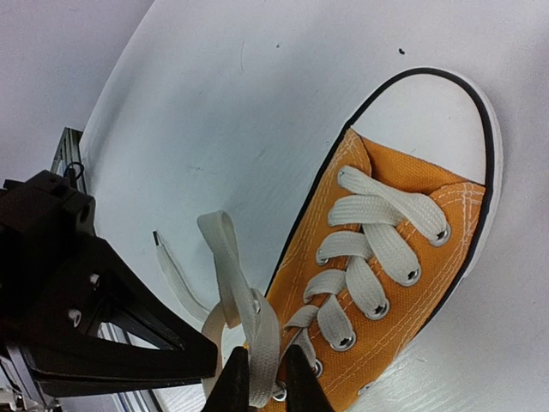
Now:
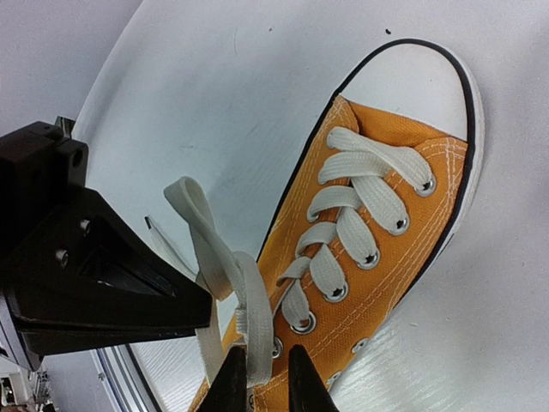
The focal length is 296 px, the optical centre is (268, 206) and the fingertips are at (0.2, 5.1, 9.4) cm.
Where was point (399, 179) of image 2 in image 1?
[412, 229]
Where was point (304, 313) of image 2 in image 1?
[310, 361]
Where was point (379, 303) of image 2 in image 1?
[386, 350]
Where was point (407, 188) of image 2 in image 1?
[421, 239]
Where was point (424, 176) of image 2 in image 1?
[438, 226]
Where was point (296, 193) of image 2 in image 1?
[305, 231]
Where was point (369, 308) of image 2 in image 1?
[376, 355]
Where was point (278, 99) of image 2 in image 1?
[286, 123]
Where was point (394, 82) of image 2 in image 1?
[409, 119]
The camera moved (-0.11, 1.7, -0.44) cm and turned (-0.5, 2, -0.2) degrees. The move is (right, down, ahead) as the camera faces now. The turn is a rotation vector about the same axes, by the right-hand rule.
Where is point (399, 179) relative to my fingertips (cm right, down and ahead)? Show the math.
Match in image 1: (412, 229)
Lens distortion: noticeable, but triangulation still works here
Corrected for the turn = (412, 229) rotated by (0.5, -2, 0.2) degrees = (399, 227)
Disparity in y = 227 - 179 = 48 px
Pixels from centre = 227 - 206 = 21 px
Depth = (focal length * move down - pixels from centre * move ahead) / disparity = (296 * 1.7 - 21 * (-0.44)) / 48 = (503.2 - (-9.24)) / 48 = 512.44 / 48 = 10.7 cm
Right of the camera ~ 5.1 cm
Down from the camera ~ -1.0 cm
Offset = (right, down, depth) - fingertips = (5.1, -1.0, 10.7) - (0.2, 5.1, 9.4) = (4.9, -6.1, 1.3) cm
Is that point where the fingertips would close? no
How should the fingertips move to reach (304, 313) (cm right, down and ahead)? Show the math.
Match in image 1: (310, 361)
Lens distortion: too large to triangulate
Depth by eye ~ 10.4 cm
Right of the camera ~ 1.3 cm
Down from the camera ~ 4.0 cm
Offset = (right, down, depth) - fingertips = (1.3, 4.0, 10.4) - (0.2, 5.1, 9.4) = (1.1, -1.1, 1.0) cm
Is that point where the fingertips would close? maybe
